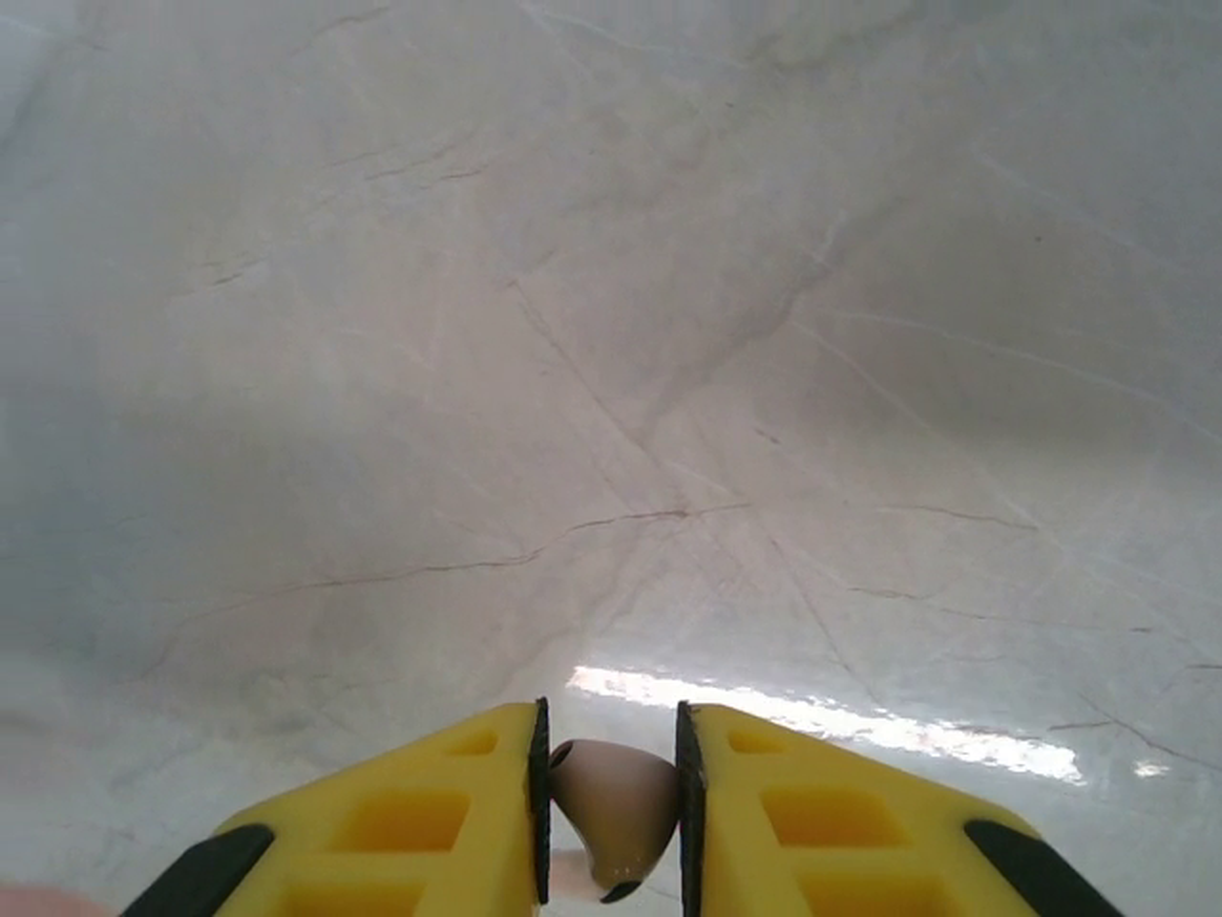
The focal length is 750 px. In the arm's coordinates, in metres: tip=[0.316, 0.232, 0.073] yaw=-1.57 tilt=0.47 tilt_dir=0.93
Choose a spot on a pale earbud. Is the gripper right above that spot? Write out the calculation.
Pale earbud: pixel (617, 791)
Spot straight below the gripper: (614, 744)
Error right in the picture: about 0.002 m
Error up in the picture: about -0.004 m
Picture right, in the arm's axes = (cos(yaw), sin(yaw)) = (cos(-1.57), sin(-1.57)) = (0.001, -1.000)
Picture up, in the arm's axes = (-sin(yaw), cos(yaw)) = (1.000, 0.001)
Move = error right * picture right + error up * picture up = 0.002 * (0.001, -1.000) + (-0.004) * (1.000, 0.001) = (-0.004, -0.002) m
Goal = tip + move = (0.316, 0.232) + (-0.004, -0.002) = (0.312, 0.230) m
Length of the move = sqrt((-0.004)^2 + (-0.002)^2) = 0.004 m
Lined up (within 0.02 m)? 0.004 < 0.02, so yes
